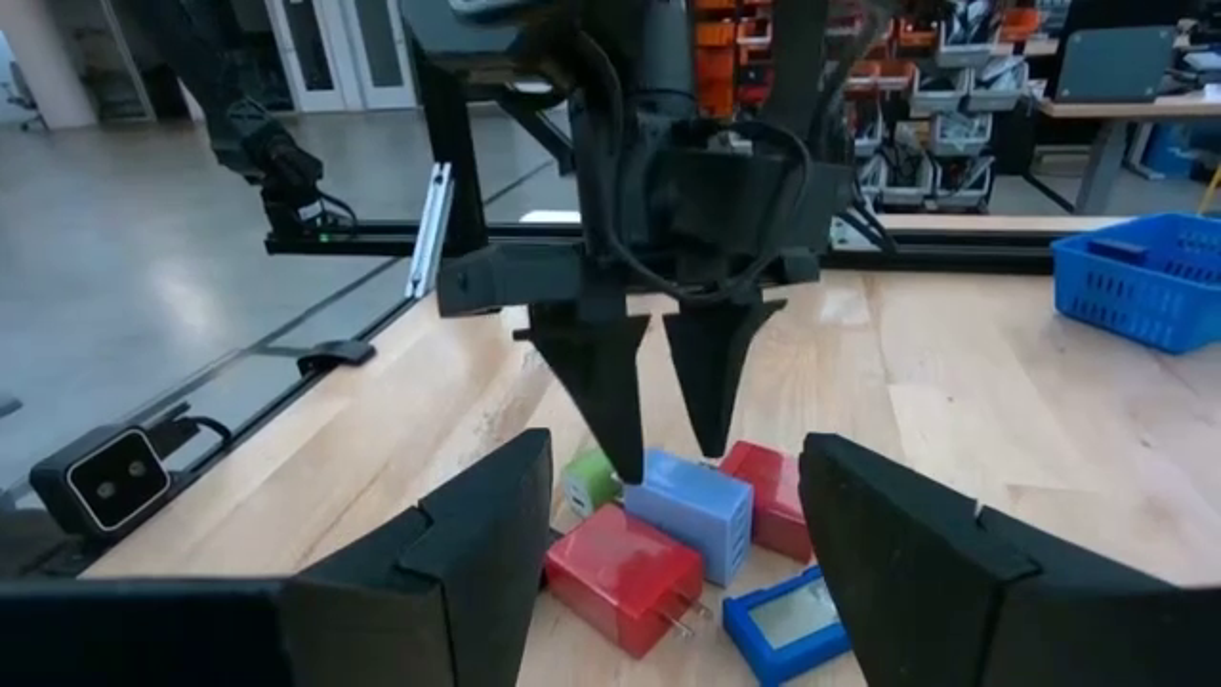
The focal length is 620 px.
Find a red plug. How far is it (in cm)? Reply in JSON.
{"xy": [624, 575], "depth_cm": 26.2}
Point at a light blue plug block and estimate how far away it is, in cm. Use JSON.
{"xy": [689, 499], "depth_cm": 27.6}
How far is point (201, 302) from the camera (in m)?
2.824
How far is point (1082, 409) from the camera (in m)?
0.383
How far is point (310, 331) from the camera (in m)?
2.534
